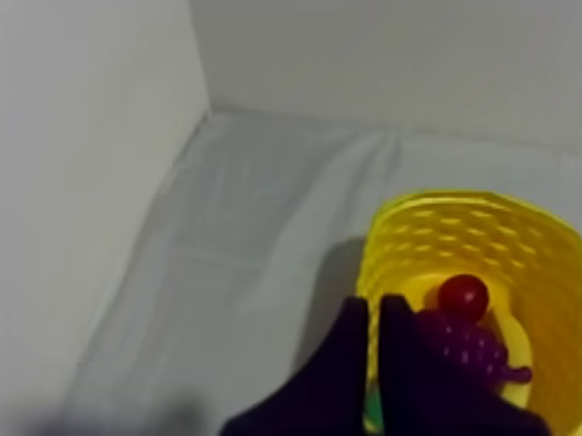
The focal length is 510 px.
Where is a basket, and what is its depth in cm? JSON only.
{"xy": [487, 223], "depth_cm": 46.2}
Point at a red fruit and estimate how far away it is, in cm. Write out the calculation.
Location: (462, 295)
Endpoints: (439, 289), (488, 305)
Apparent size = √((488 − 439)² + (305 − 289)²) = 52 px
Real size ≈ 4.9 cm
Distance from the camera = focal length × real size / apparent size = 510 × 4.9 / 52 = 48.1 cm
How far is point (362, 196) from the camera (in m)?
0.591
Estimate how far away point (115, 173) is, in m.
0.494
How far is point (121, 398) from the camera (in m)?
0.426
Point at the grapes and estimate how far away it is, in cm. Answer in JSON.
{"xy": [466, 343], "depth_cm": 38.3}
